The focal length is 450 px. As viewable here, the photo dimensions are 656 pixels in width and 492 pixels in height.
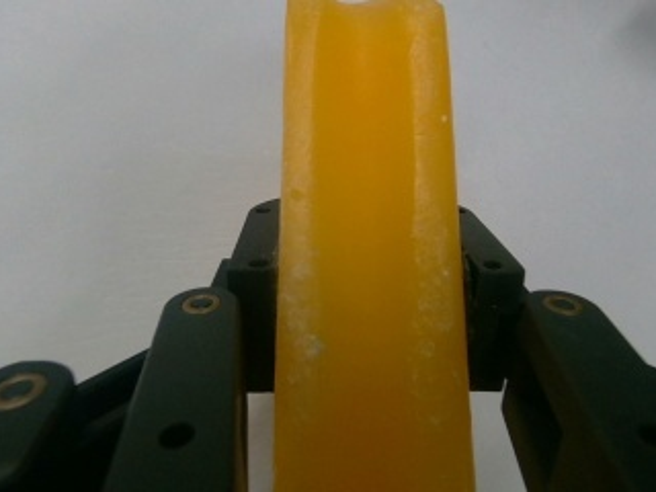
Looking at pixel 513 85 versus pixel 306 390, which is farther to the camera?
pixel 513 85

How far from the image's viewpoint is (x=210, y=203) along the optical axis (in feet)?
0.476

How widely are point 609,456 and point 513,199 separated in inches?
4.66

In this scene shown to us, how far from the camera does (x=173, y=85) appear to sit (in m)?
0.153

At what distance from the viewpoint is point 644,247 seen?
0.156 meters

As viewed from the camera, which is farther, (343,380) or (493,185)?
(493,185)

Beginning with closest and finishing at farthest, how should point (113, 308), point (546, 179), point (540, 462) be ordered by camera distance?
1. point (540, 462)
2. point (113, 308)
3. point (546, 179)

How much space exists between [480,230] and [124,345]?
10.7 centimetres

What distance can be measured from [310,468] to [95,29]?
0.530 ft

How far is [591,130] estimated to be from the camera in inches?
6.50

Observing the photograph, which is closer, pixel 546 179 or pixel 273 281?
pixel 273 281

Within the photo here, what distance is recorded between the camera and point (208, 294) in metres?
0.080

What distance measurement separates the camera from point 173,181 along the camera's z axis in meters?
0.145

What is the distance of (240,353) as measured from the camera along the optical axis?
67 millimetres

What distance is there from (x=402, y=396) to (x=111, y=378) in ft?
0.154

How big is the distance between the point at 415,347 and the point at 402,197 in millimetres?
26

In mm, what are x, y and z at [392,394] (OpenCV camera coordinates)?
(10, 24, 72)

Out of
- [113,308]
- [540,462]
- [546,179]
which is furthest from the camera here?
[546,179]

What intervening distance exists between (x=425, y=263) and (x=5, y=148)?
0.467 ft

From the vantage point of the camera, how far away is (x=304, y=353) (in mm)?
74

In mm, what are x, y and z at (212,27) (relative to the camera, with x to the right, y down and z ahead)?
(-42, -79, 159)

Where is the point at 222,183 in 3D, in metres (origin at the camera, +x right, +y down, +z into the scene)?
(-0.035, -0.021, 0.147)

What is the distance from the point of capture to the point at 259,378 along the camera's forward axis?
0.084m
